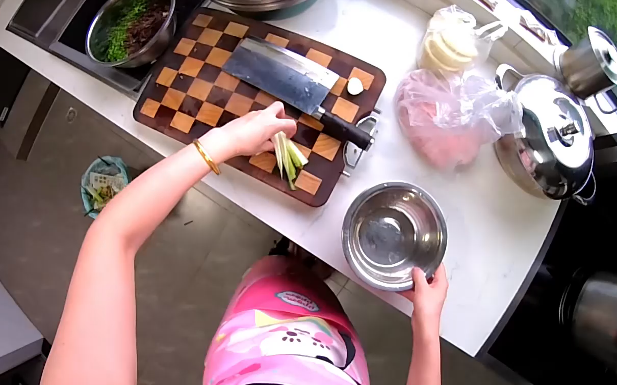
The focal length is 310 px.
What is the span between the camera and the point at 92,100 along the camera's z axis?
0.590 meters

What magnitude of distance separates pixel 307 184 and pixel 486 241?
372 mm

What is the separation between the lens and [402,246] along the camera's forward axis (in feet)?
1.814

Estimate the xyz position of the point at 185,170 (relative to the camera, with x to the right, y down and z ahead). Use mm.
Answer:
(-152, -29, 368)

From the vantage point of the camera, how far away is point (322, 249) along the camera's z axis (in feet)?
1.828

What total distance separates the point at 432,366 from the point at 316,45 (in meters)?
0.582

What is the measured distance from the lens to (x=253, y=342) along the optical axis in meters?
0.438

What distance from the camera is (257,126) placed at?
1.514ft

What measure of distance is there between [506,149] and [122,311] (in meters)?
0.629

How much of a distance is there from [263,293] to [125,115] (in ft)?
1.642

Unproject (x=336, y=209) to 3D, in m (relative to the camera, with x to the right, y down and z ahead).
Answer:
(0.051, 0.031, 0.565)

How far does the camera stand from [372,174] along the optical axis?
1.873 ft

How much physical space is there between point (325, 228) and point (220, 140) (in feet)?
0.822

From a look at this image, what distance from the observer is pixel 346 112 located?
1.773 ft

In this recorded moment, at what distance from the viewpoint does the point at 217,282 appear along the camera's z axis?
1.276m

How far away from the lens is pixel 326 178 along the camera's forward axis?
543mm

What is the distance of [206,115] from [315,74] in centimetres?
21.2

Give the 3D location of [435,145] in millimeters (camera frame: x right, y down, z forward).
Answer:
(229, -88, 529)
